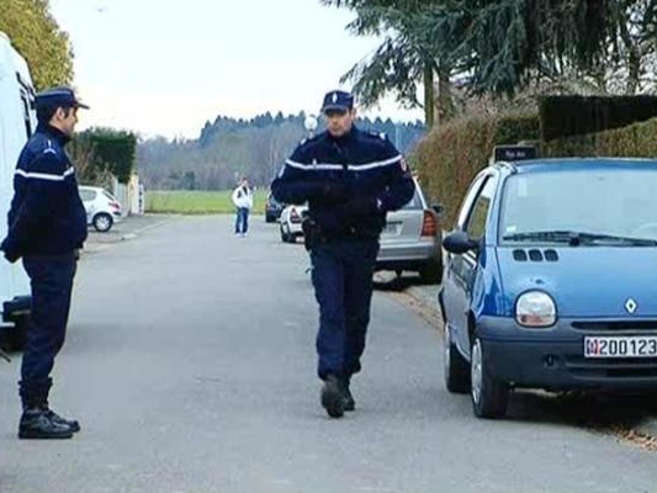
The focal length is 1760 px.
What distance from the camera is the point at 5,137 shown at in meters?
15.8

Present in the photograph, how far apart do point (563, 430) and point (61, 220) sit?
335 centimetres

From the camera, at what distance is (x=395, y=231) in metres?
25.2

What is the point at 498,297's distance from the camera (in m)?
10.9

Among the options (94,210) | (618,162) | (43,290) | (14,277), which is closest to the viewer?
(43,290)

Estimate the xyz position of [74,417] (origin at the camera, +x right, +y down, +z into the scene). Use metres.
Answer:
(-1.67, 1.13, 11.64)

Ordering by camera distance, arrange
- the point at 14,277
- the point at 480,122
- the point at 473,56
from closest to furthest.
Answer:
the point at 14,277 < the point at 473,56 < the point at 480,122

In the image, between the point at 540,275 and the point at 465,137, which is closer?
the point at 540,275

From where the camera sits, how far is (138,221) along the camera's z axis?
7173cm

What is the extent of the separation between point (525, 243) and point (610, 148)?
927 cm

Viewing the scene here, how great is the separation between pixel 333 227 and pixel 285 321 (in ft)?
27.2

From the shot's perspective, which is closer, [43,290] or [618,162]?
[43,290]

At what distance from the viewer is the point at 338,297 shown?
1163 centimetres

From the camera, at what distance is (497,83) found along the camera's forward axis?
20801 mm

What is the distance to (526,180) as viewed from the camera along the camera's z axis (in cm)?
1222

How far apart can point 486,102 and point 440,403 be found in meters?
15.5

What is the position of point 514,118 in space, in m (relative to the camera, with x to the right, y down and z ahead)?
(2.94, -2.02, 27.86)

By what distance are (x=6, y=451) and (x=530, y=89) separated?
1503 centimetres

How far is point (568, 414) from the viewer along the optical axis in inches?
466

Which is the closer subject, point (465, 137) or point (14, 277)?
point (14, 277)

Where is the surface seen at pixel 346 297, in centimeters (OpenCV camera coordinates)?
(12, 34, 1182)

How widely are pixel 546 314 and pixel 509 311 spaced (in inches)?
9.4

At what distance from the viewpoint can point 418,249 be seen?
25305mm
